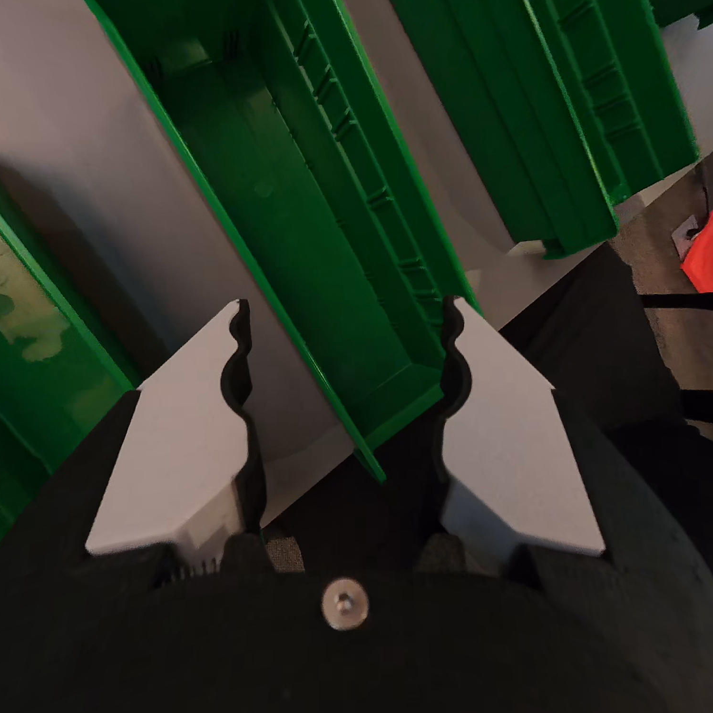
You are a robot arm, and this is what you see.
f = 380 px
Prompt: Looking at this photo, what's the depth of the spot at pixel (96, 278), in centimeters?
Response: Around 23.9 centimetres

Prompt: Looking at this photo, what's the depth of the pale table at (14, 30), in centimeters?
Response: Around 20.6 centimetres

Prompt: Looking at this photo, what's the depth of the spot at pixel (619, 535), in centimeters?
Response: Around 6.3 centimetres

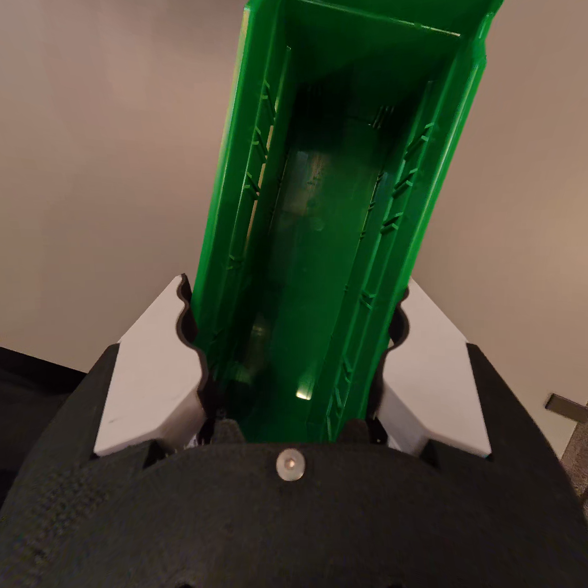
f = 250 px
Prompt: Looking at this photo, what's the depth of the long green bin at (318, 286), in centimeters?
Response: Around 20.0 centimetres

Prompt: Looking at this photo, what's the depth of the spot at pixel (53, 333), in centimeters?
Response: Around 29.9 centimetres

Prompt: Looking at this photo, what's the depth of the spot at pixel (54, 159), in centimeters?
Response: Around 27.6 centimetres

